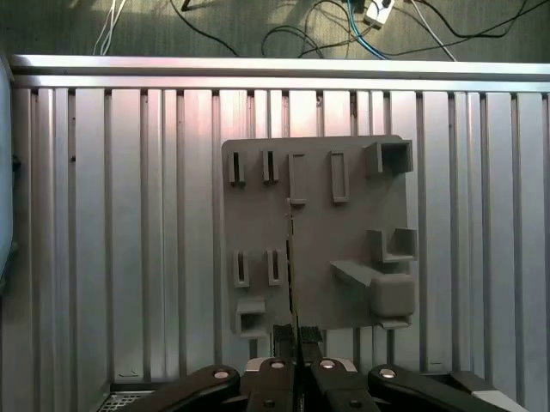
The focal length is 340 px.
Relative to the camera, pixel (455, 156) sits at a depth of 40 cm.
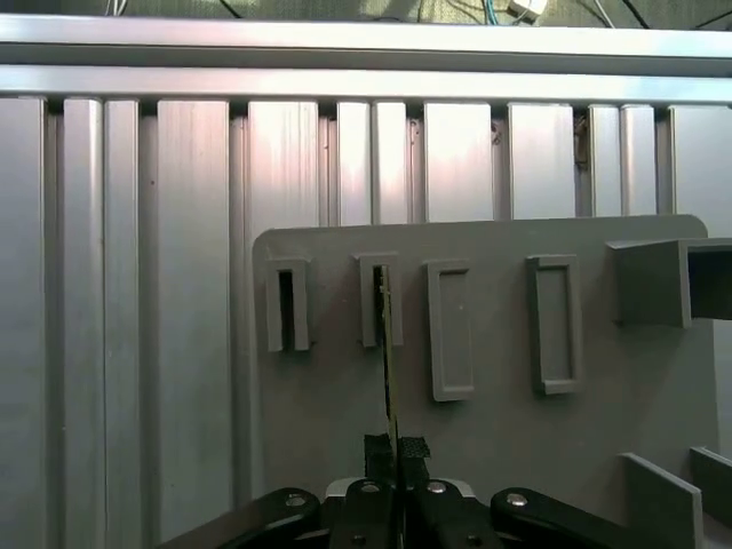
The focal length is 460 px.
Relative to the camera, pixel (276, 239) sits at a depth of 19 cm.
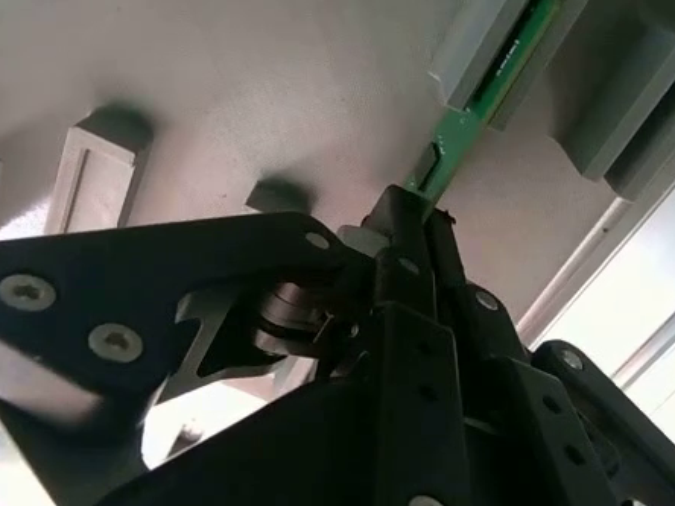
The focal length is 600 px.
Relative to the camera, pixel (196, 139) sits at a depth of 16 cm.
